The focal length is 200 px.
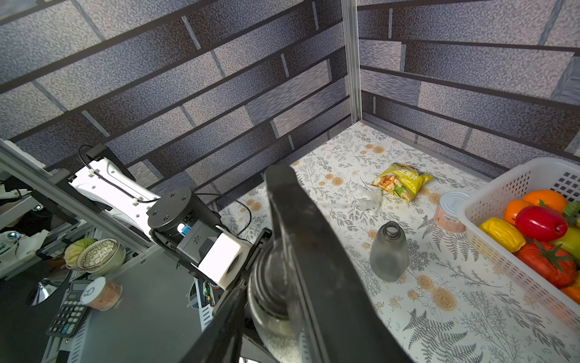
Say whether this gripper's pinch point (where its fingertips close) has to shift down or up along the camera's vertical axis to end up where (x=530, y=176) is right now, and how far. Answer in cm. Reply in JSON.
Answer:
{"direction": "up", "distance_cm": 6.4}

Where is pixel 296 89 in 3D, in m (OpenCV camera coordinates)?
(0.014, -0.325, 0.756)

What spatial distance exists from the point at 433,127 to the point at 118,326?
111.6 cm

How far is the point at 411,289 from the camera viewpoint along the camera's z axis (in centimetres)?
44.7

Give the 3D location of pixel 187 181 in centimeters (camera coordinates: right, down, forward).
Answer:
(-37.8, -0.4, 72.6)

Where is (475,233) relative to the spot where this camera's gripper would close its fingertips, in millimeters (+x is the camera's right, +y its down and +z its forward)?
(352, 39, 297)

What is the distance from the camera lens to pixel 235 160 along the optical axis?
0.78 m

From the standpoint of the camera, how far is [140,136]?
0.59 meters

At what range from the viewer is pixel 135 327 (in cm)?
56.6

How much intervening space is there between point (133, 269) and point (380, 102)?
1.08m

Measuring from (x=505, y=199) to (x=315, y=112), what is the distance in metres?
0.63

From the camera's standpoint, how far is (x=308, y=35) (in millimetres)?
683

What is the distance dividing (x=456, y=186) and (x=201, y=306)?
0.78 metres

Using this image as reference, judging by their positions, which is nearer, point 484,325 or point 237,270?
point 237,270

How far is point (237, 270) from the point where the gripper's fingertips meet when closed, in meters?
0.10

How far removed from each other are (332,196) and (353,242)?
0.559 feet

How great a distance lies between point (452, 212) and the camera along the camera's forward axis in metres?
0.47

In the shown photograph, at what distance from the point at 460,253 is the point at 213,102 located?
76.6cm

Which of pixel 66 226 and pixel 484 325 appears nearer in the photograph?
pixel 484 325

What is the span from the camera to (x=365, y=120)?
3.062 feet

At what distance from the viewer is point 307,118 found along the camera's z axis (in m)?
0.85

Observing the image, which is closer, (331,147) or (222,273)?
(222,273)

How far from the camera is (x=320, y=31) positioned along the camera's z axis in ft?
2.29

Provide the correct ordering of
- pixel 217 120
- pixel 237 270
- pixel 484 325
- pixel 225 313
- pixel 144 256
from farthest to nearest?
pixel 144 256 > pixel 217 120 > pixel 484 325 > pixel 237 270 > pixel 225 313

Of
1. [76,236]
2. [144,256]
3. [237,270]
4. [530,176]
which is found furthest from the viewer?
[76,236]

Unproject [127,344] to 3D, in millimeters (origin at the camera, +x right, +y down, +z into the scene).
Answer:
(-443, 401, 541)

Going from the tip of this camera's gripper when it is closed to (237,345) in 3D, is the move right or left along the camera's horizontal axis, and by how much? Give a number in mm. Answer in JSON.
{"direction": "left", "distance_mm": 24}
